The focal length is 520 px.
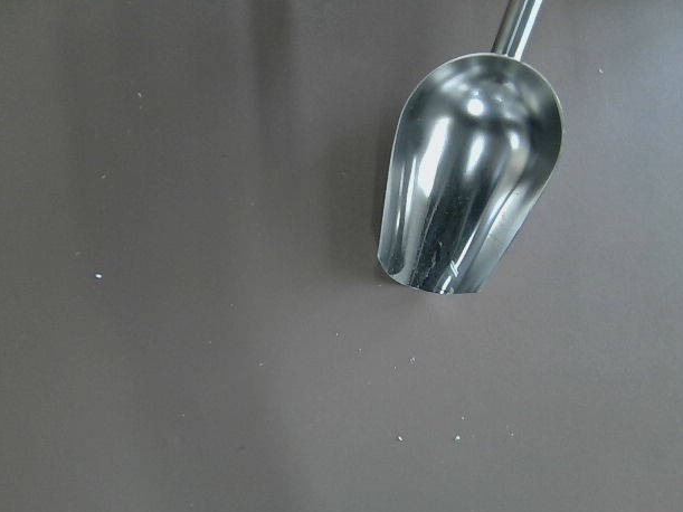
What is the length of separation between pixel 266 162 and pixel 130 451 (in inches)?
8.35

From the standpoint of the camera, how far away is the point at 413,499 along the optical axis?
35.6cm

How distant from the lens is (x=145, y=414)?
34.2cm

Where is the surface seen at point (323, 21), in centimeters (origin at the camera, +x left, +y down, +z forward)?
(1.1, -15.0, 33.2)

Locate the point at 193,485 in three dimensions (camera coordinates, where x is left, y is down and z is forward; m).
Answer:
(0.099, 0.155, 0.347)

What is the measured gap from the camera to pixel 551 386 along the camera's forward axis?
0.356 meters

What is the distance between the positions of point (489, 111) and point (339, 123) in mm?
94

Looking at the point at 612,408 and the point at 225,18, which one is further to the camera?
the point at 612,408

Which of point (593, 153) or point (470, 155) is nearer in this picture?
point (470, 155)

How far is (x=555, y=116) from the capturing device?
0.299m

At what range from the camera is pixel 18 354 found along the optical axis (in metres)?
0.335

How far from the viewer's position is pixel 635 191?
0.350 m

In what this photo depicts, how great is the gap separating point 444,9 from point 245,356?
0.857 feet

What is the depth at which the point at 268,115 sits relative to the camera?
0.334 meters

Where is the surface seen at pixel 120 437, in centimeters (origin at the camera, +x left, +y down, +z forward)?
(14.7, 12.1, 34.2)

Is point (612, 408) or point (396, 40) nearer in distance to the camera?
point (396, 40)

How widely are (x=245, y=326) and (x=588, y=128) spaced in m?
0.264

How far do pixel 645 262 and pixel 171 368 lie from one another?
0.328 metres

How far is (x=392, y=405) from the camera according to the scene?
35.1cm

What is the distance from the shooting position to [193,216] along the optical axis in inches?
13.22

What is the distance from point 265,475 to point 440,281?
177 mm
